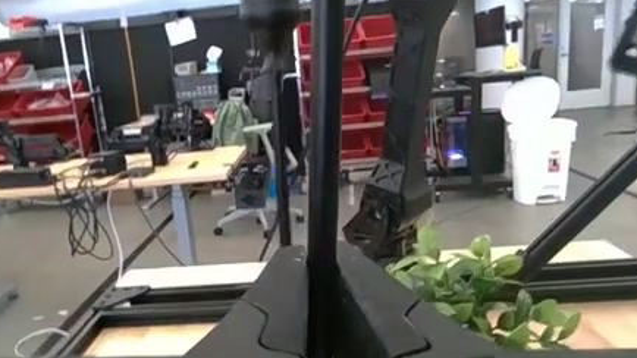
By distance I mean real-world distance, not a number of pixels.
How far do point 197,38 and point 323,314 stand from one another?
14.344 ft

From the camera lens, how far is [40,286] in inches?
105.87

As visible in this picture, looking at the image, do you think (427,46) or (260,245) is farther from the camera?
(260,245)

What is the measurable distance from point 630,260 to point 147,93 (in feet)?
13.37

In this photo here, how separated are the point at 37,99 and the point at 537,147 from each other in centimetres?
406.9

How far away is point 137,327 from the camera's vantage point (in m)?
0.57

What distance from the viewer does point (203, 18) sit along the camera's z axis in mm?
4132

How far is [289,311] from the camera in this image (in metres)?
0.07

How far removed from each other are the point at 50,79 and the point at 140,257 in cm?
202.7

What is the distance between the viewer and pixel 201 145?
2611 mm

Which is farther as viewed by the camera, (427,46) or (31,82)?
(31,82)

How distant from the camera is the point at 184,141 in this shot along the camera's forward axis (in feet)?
7.77

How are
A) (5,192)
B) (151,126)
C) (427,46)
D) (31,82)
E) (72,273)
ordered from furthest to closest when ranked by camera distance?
(31,82) → (72,273) → (151,126) → (5,192) → (427,46)

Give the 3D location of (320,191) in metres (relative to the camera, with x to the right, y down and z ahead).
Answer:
(0.000, 0.002, 0.088)

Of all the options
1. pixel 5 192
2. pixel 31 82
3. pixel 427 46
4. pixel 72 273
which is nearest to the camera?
pixel 427 46

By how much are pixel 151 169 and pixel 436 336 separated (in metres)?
2.07

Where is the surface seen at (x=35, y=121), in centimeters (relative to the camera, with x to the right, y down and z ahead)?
(-242.6, -49.8, 385.6)

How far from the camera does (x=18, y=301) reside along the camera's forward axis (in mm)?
2534

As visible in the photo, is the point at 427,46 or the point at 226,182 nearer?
the point at 427,46

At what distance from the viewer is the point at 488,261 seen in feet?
1.24

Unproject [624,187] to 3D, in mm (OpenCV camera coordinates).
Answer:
(339, 9, 559)

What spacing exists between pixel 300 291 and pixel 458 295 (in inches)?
12.00

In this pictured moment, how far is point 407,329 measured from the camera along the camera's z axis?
6.7 centimetres
